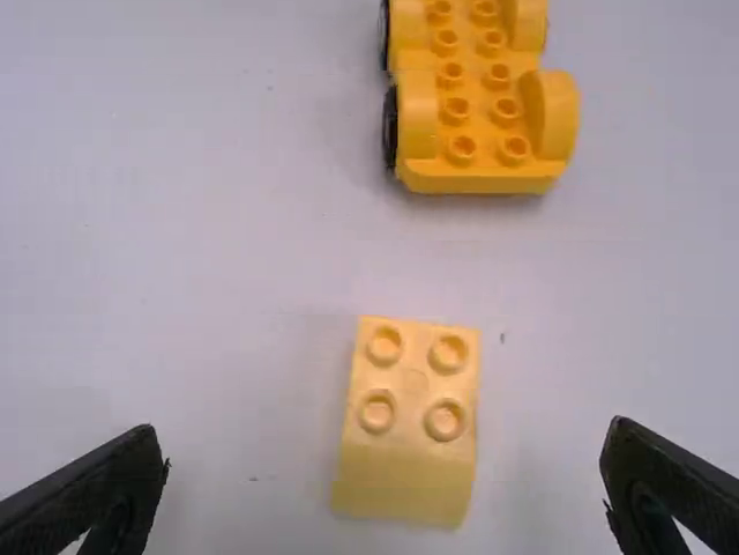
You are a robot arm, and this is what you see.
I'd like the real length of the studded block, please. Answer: about 2.0 inches
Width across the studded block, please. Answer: about 1.3 inches
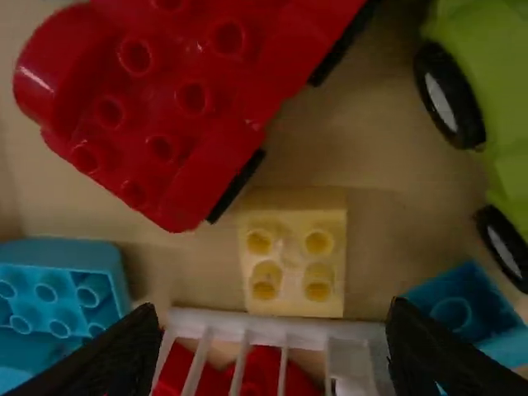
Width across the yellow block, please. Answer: about 1.2 inches
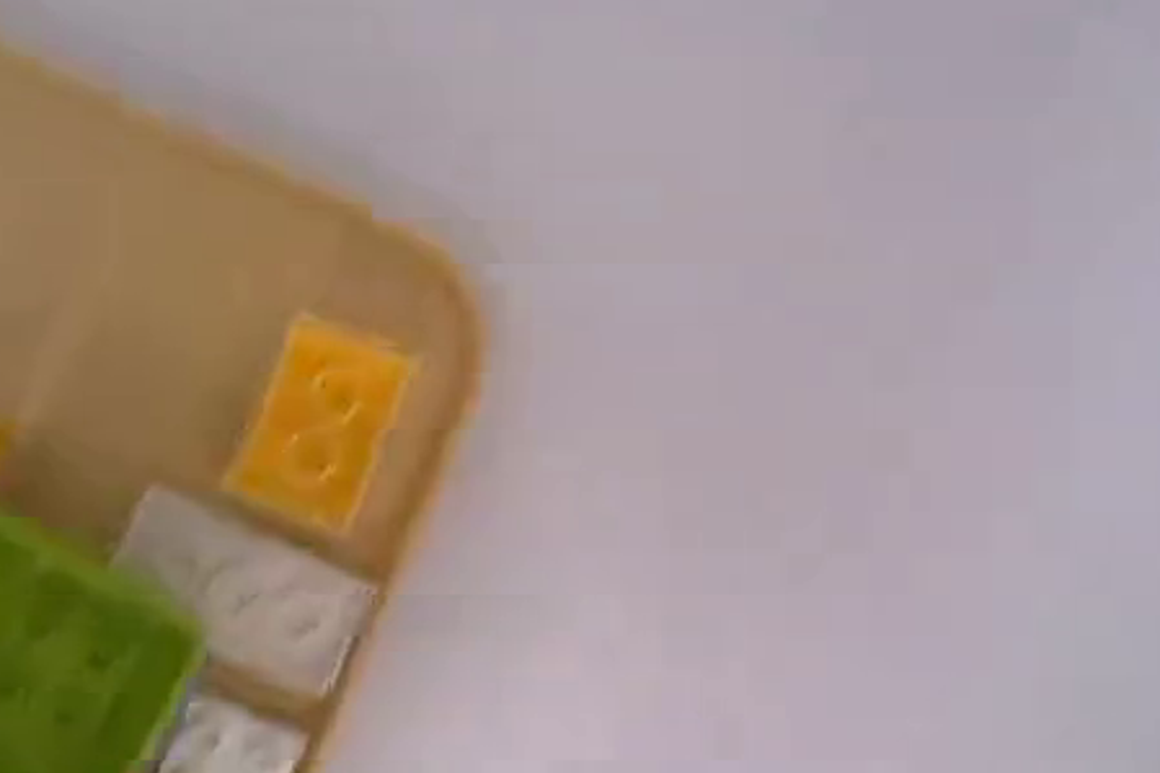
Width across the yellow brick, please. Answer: about 1.3 inches
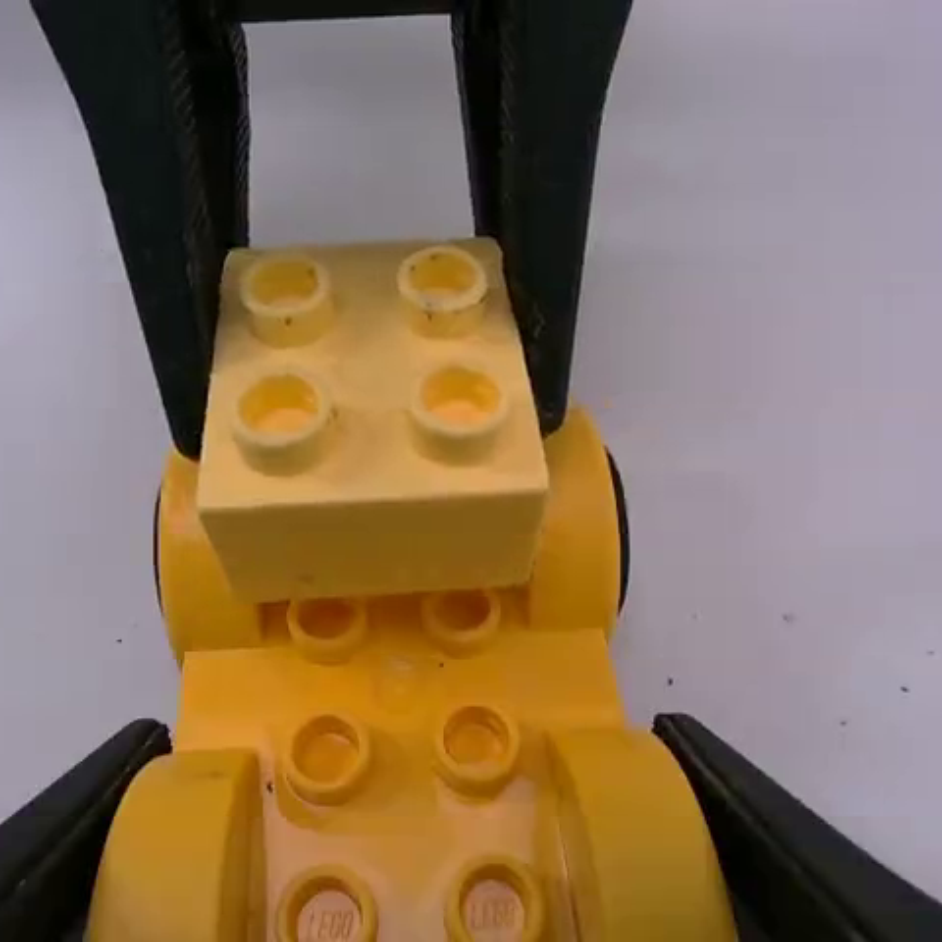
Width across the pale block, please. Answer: about 1.3 inches
